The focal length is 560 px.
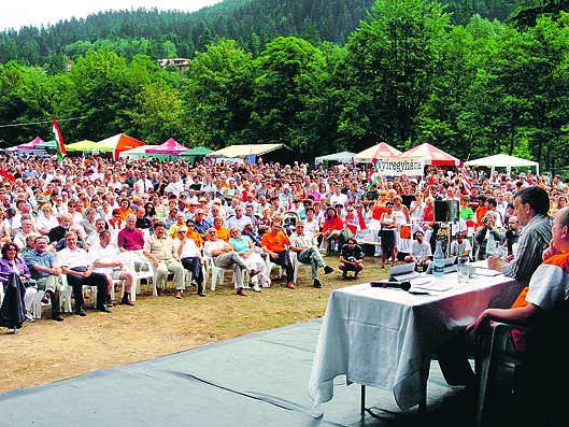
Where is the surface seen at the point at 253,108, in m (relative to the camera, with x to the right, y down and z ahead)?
(-2.40, -8.10, 42.80)

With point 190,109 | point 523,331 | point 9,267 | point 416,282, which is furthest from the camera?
point 190,109

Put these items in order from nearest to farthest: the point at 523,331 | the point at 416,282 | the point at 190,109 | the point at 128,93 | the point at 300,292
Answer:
the point at 523,331 → the point at 416,282 → the point at 300,292 → the point at 190,109 → the point at 128,93

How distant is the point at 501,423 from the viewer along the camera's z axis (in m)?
3.40

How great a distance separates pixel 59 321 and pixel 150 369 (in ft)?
8.97

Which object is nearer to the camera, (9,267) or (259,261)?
(9,267)

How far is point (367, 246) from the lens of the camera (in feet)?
40.3

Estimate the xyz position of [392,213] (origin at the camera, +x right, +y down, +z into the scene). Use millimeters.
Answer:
(2039, 0, 10576)

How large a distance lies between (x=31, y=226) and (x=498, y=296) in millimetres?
7194

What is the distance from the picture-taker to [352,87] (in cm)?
3656

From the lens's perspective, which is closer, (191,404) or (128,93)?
(191,404)

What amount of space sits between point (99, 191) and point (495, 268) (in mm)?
9782

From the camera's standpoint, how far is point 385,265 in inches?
435

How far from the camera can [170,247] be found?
8566 mm

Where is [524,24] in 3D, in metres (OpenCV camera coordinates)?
(10.18, -8.04, 23.73)

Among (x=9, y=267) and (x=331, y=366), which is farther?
(x=9, y=267)

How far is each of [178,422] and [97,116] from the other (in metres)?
55.6

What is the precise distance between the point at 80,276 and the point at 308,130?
32.9m

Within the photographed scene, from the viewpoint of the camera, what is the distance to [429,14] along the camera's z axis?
3769 centimetres

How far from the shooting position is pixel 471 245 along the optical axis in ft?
31.9

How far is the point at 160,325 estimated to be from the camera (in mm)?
6724

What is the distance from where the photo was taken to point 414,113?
36.4 meters

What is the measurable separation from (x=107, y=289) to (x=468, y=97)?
3097 cm
